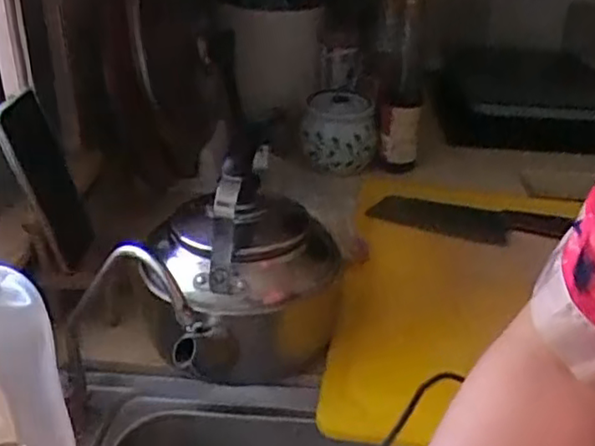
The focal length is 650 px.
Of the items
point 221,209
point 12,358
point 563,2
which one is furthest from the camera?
point 563,2

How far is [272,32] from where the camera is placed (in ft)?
3.53

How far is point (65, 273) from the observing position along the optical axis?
0.65 meters

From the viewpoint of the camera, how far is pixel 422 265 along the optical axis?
753 millimetres

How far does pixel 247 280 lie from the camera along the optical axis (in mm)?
541

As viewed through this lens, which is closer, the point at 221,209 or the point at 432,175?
the point at 221,209

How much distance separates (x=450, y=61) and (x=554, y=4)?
1.122 ft

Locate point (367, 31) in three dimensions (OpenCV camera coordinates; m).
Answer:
(0.114, -0.313, 1.052)

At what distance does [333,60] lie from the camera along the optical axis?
1.07 m

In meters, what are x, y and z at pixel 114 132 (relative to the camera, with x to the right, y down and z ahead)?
(-0.258, -0.128, 0.935)

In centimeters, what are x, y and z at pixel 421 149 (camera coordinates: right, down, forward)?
(19.3, -11.4, 99.7)

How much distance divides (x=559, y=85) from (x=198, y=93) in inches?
35.54

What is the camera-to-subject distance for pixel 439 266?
751 mm

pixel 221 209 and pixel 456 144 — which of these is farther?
pixel 456 144

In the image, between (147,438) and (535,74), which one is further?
(535,74)

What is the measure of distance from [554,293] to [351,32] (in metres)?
0.82

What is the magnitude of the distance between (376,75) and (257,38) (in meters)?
0.20

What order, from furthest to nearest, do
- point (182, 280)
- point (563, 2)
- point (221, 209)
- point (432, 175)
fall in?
1. point (563, 2)
2. point (432, 175)
3. point (182, 280)
4. point (221, 209)

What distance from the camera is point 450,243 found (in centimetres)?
80.0

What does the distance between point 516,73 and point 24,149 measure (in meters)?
1.11

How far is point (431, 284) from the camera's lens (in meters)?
0.72

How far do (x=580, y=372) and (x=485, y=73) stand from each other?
1.11 m

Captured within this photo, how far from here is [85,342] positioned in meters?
0.64
